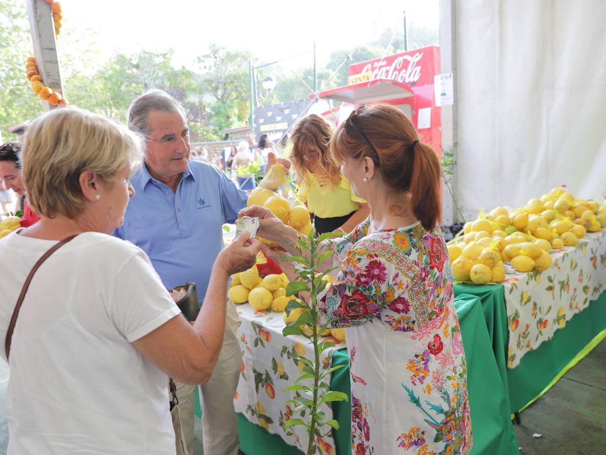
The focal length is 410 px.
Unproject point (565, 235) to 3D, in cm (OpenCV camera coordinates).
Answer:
(179, 6, 283)

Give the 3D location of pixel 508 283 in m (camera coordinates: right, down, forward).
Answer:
(1.07, 0.29, 2.17)

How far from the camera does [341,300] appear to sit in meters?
1.14

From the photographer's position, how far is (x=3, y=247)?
2.79ft

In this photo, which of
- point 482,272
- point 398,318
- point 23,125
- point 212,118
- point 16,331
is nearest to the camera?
point 16,331

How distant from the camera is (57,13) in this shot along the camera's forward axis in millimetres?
2502

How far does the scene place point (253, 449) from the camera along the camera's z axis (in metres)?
2.06

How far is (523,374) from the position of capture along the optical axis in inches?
95.2

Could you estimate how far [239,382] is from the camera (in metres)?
2.06

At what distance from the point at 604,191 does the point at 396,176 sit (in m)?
3.52

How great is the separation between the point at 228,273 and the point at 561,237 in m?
2.65

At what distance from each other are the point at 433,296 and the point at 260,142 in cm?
836

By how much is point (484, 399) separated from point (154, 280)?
1.55 meters

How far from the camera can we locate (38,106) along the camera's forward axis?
2161cm

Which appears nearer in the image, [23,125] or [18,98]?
[23,125]

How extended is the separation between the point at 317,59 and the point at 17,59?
16.4 metres

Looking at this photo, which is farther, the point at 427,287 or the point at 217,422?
the point at 217,422

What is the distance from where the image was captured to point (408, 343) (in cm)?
119

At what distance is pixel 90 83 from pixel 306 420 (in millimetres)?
28986

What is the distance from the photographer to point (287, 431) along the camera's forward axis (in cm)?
178

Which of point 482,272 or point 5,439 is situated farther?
point 5,439

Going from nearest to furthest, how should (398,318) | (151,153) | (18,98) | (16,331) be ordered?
(16,331), (398,318), (151,153), (18,98)

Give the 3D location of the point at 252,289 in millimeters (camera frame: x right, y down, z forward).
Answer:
(-261, 317, 2126)
